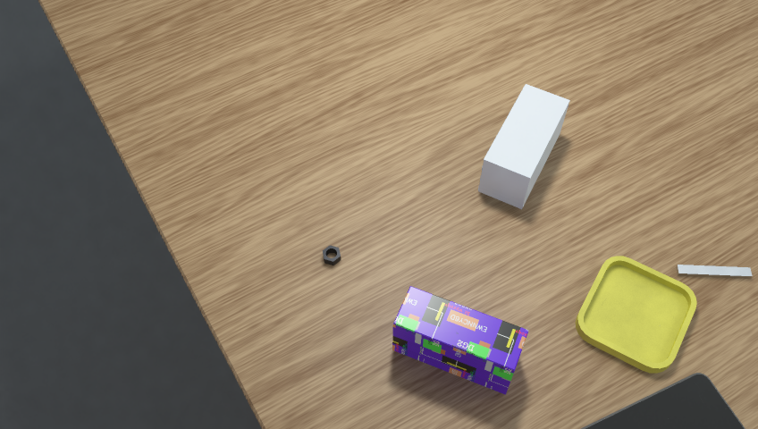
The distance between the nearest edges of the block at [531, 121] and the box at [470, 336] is 150 mm.
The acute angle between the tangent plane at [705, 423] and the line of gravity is 90°.
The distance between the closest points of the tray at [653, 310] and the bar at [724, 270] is 12 mm.
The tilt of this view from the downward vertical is 32°.
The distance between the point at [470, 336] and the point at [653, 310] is 190 mm.
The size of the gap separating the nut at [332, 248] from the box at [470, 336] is 85 mm.
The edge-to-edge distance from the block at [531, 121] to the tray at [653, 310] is 96 mm.
